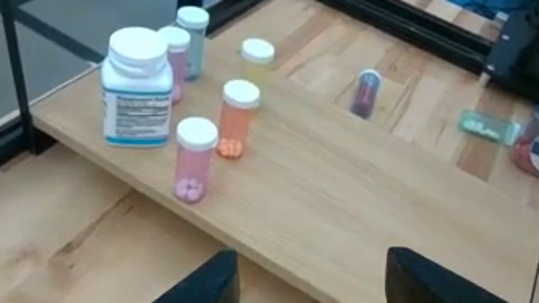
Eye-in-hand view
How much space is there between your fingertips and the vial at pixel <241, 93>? About 0.275m straight-line.
